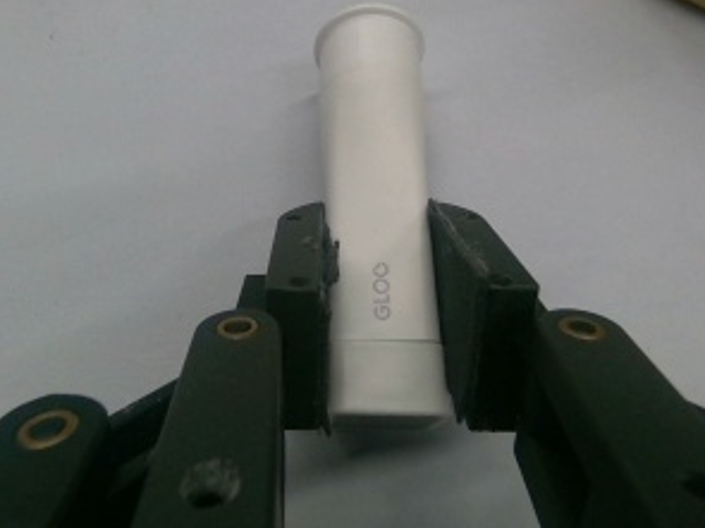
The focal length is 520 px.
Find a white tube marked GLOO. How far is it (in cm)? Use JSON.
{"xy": [376, 194], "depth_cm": 8.7}
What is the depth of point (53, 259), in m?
0.115
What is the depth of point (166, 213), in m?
0.121
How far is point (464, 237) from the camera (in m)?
0.080
